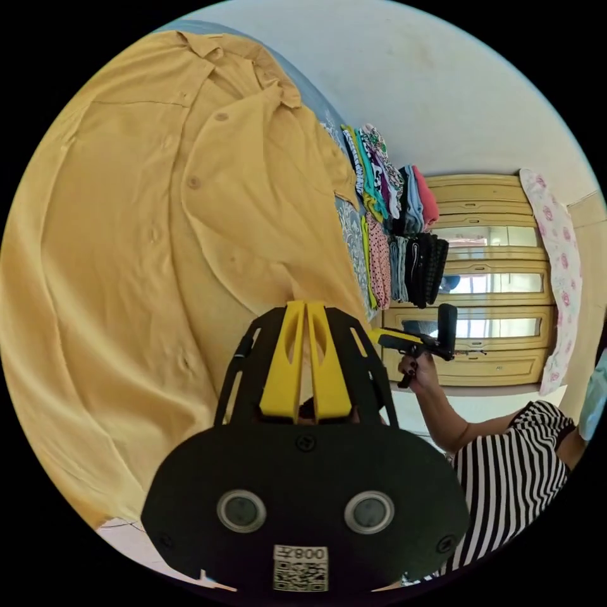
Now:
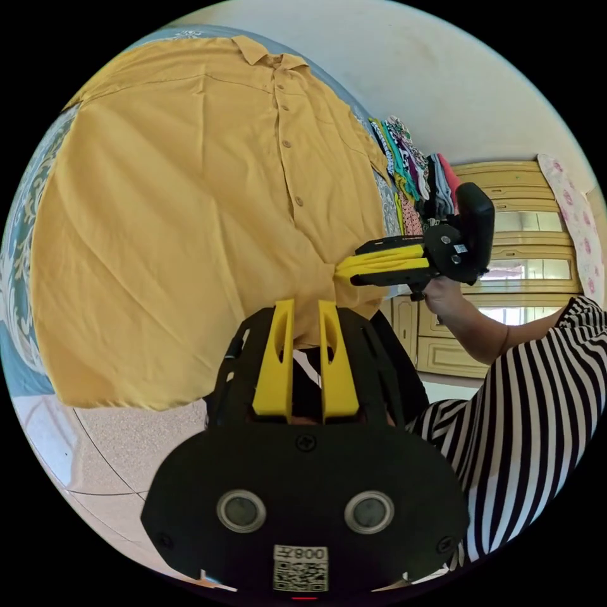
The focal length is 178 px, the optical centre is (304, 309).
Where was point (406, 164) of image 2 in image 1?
[378, 183]
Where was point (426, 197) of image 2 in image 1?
[396, 216]
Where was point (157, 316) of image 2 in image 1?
out of view
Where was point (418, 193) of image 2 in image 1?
[388, 212]
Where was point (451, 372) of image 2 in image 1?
hidden
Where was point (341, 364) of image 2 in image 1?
moved
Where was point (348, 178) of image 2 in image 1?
[299, 225]
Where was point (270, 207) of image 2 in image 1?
[167, 343]
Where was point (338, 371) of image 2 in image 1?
moved
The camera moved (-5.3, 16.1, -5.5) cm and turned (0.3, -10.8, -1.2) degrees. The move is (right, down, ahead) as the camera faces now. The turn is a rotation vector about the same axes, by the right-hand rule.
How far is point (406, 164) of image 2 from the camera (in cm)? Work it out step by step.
Match in image 1: (378, 183)
Lens distortion: too large to triangulate
Estimated depth ≈ 56.4 cm
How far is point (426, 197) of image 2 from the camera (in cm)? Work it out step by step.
Match in image 1: (396, 216)
Lens distortion: too large to triangulate
Estimated depth ≈ 75.0 cm
